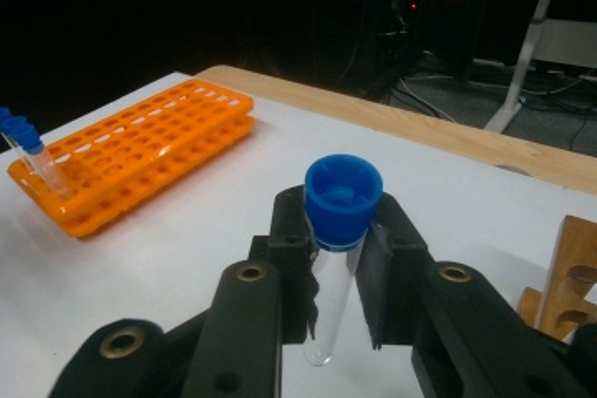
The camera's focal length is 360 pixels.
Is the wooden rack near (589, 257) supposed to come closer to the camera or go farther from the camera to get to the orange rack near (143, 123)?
farther

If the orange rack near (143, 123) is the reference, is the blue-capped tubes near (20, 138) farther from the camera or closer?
closer

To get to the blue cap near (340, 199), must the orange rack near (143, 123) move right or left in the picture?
right

